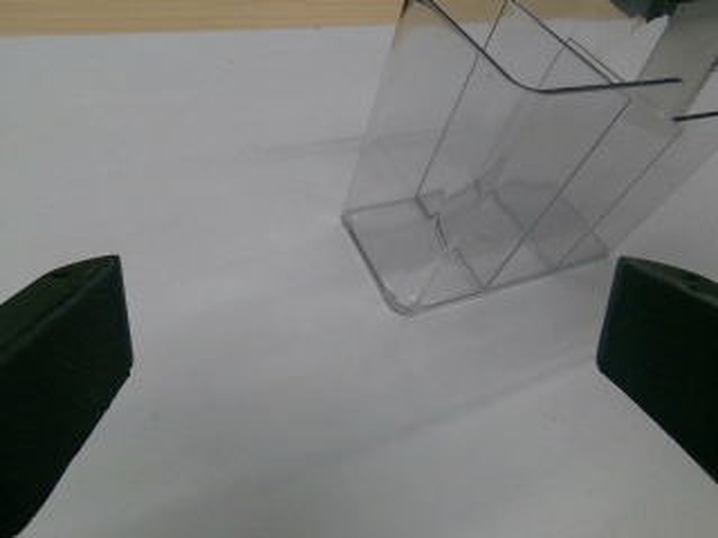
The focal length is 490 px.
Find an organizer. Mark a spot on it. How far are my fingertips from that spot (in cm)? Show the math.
Where the fingertips would meet: at (375, 277), depth: about 11.2 cm
Organizer: at (528, 151), depth: about 13.4 cm
Forward = object depth - fingertip depth = 13.4 - 11.2 = 2.2 cm
Right of the fingertips: about 4.4 cm
Down from the fingertips: about -3.4 cm
Straight-line distance = sqrt(forward^2 + right^2 + down^2) = sqrt(2.2^2 + 4.4^2 + (-3.4)^2) = 6.0 cm
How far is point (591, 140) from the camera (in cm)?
14.2
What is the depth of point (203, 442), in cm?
14.8
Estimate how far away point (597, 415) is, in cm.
18.0
